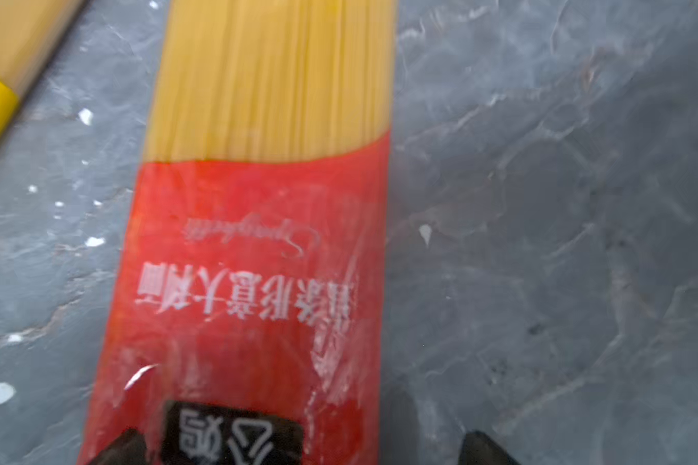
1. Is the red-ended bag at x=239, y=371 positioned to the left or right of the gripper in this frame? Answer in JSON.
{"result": "left"}
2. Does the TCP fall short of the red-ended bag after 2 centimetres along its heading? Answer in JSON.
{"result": false}
